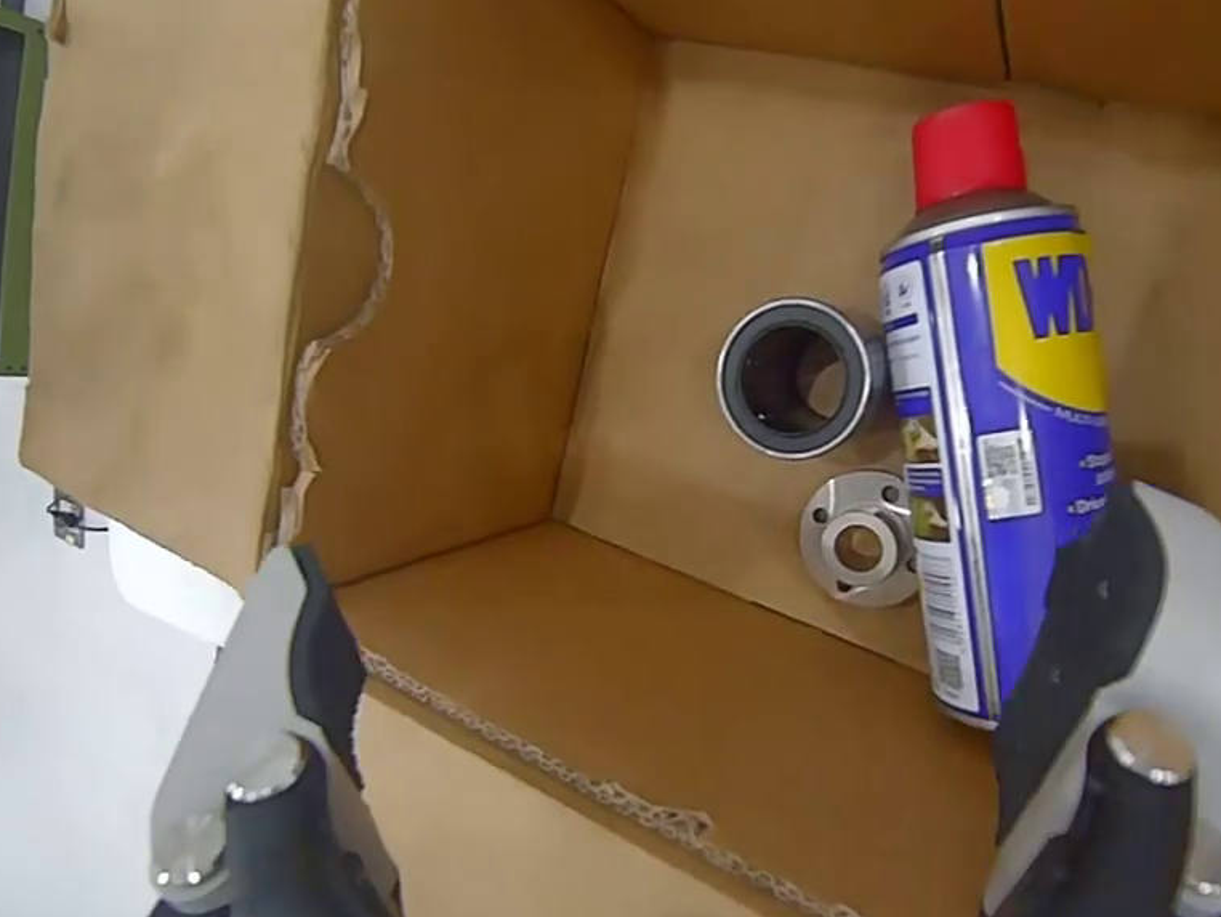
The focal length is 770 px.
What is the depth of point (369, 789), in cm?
22.7
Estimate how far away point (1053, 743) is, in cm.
8.3
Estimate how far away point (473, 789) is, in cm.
21.1
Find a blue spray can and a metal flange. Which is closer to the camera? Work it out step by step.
Blue spray can: pixel (1003, 412), depth ≈ 22.5 cm
Metal flange: pixel (859, 539), depth ≈ 31.0 cm
Comparison: 22.5 < 31.0
Closer to the camera: blue spray can
